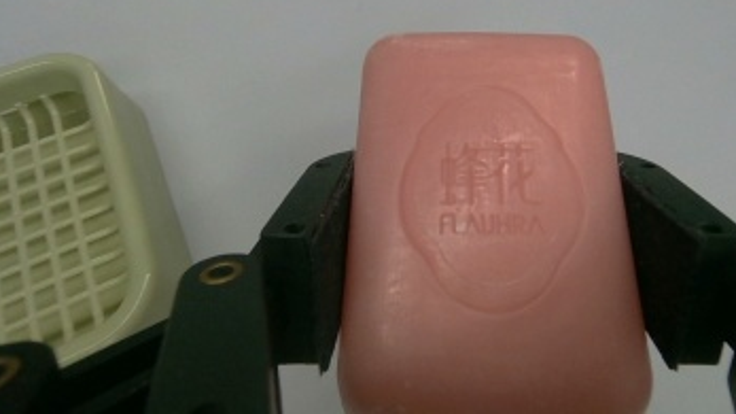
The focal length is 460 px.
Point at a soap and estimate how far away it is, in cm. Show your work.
Position in the image: (495, 232)
Edges: (351, 223), (626, 223)
Span in pixels = 626 - 351 = 275 px
Real span ~ 4.7 cm
Distance from the camera = focal length * real span / span in pixels = 460 * 4.7 / 275 = 7.9 cm
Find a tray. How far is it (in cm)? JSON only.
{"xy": [54, 213], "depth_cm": 16.5}
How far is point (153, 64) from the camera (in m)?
0.22
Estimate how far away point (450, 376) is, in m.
0.07
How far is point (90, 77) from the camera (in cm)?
17.4
